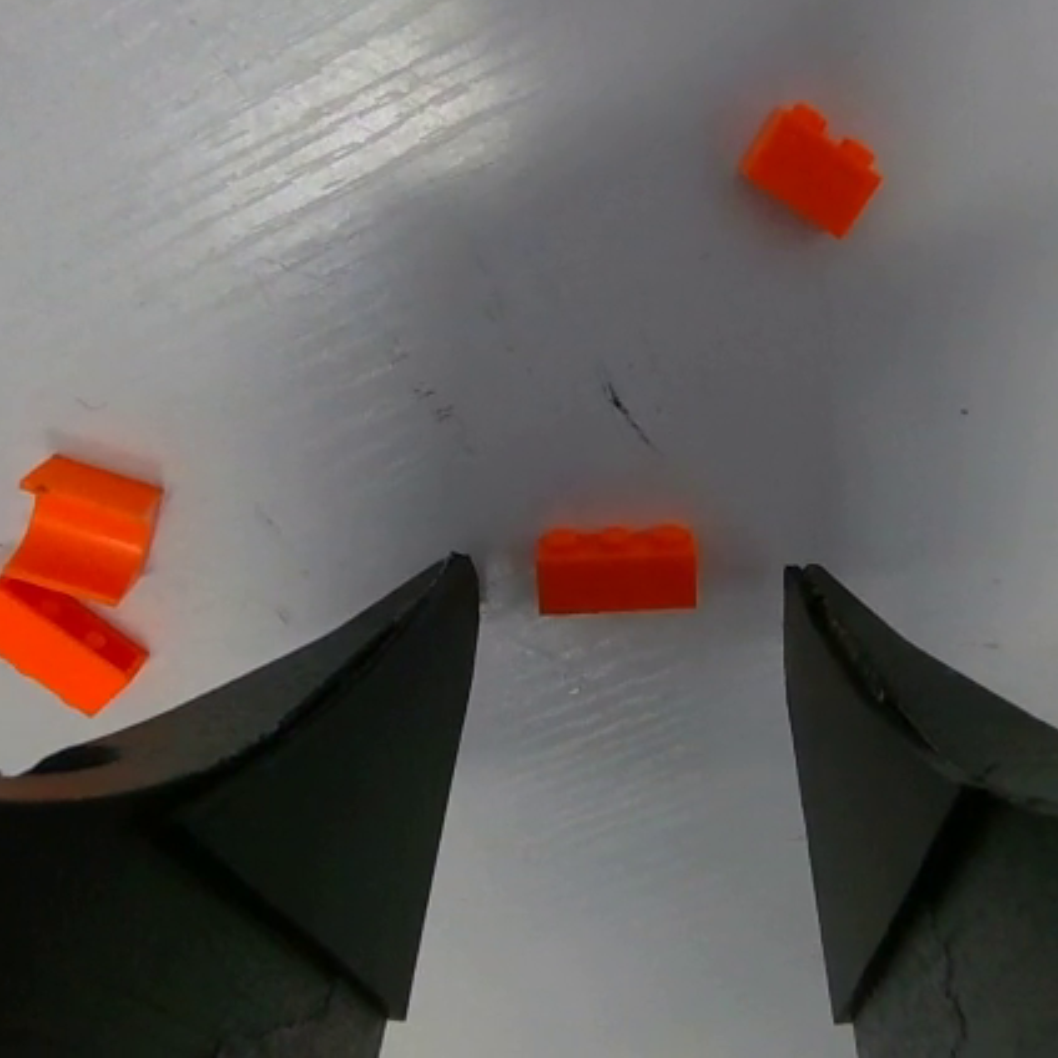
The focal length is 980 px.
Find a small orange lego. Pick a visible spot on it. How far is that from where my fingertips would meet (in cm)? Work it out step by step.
Where the fingertips would meet: pixel (626, 581), depth ≈ 14.9 cm
Small orange lego: pixel (38, 632), depth ≈ 14.3 cm
Forward = object depth - fingertip depth = 14.3 - 14.9 = -0.6 cm
Right of the fingertips ≈ -8.7 cm
Down from the fingertips ≈ 0.7 cm
Straight-line distance = √(forward² + right² + down²) = √((-0.6)² + (-8.7)² + 0.7²) = 8.7 cm
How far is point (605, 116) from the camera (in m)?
0.126
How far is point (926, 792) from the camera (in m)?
0.071
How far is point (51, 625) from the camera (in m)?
0.143
